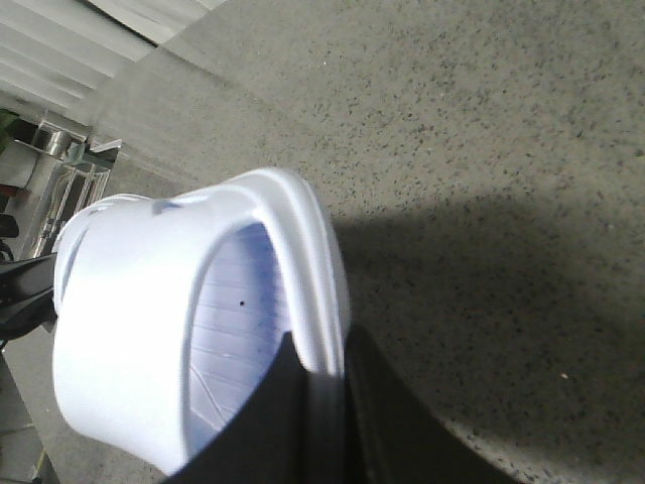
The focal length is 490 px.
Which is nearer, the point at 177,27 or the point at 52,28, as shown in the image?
the point at 177,27

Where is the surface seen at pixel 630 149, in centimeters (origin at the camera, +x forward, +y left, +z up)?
(20.6, -12.6, 3.4)

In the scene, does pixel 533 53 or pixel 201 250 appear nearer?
pixel 201 250

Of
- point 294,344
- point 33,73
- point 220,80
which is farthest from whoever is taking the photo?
point 33,73

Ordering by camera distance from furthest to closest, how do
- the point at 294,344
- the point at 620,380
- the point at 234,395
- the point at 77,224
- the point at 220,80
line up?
the point at 220,80 → the point at 77,224 → the point at 620,380 → the point at 234,395 → the point at 294,344

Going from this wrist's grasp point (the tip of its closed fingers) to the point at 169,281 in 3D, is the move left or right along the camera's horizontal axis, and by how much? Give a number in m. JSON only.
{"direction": "left", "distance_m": 0.041}

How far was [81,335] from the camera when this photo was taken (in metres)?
0.144

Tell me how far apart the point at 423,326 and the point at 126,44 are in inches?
34.72

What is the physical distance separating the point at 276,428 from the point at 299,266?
0.121 feet

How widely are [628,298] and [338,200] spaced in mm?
193

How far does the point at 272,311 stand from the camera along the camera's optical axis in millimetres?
151

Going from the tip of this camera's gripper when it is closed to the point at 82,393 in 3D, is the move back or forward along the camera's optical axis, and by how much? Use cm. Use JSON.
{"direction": "forward", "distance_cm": 2.6}

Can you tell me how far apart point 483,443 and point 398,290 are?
8.9 cm

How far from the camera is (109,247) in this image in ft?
0.494

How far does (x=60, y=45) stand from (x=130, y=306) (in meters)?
1.059

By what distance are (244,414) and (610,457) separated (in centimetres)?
15.5

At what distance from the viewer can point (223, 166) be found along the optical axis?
0.506 meters

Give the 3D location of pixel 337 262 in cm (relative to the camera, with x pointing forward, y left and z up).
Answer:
(10.7, -0.2, -0.7)

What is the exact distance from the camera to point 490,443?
208 millimetres

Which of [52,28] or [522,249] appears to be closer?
[522,249]

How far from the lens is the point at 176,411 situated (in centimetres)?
12.0

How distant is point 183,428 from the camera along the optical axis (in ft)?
0.393

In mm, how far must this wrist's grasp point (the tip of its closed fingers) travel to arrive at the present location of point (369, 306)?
170

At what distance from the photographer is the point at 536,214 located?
8.95 inches

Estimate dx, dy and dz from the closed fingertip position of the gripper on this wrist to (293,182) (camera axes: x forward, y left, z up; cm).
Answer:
(0.7, 0.9, 4.4)

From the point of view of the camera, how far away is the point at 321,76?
1.364 feet

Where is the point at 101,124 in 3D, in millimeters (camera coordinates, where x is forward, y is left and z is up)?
(1029, 466, 222)
